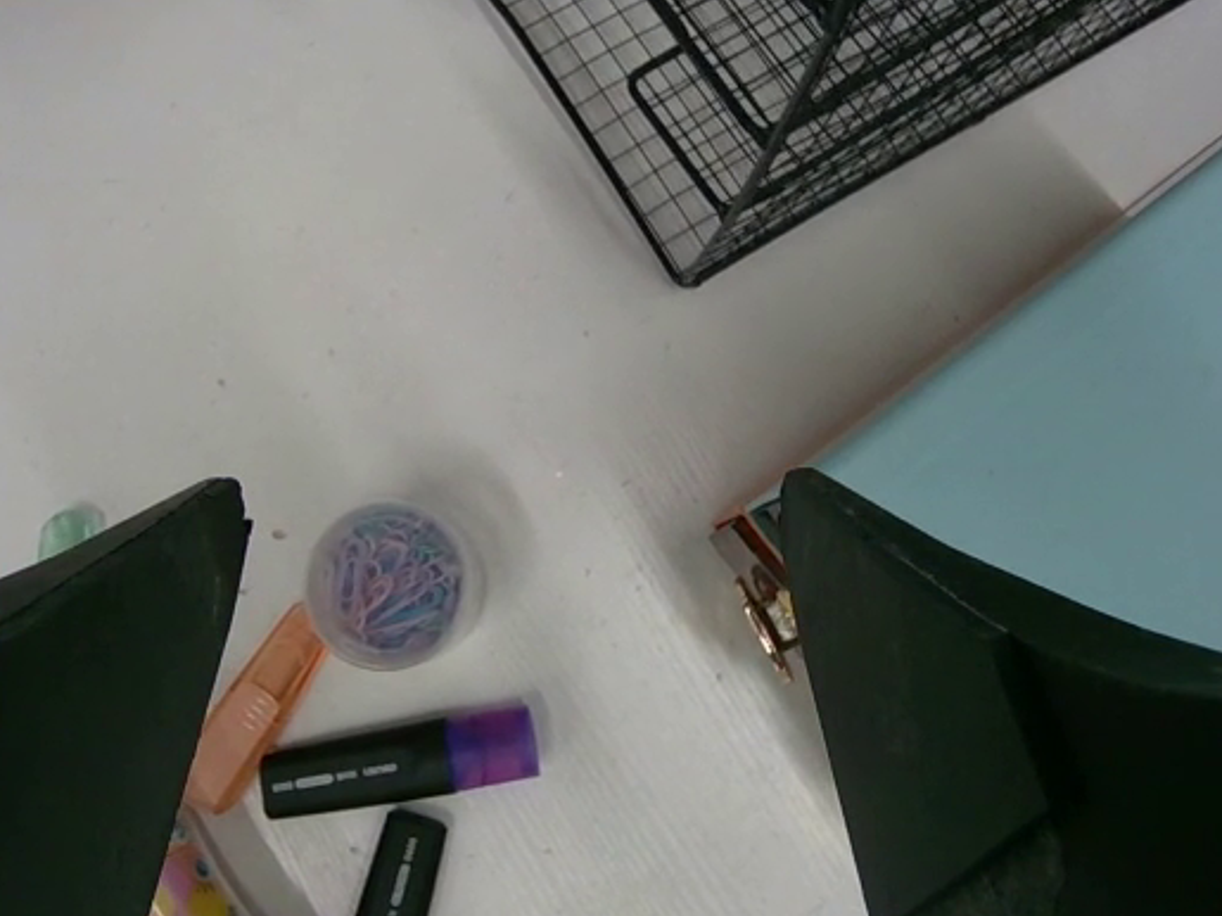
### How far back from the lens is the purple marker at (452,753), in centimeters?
35

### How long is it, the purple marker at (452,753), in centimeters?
10

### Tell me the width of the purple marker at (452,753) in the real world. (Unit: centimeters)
3

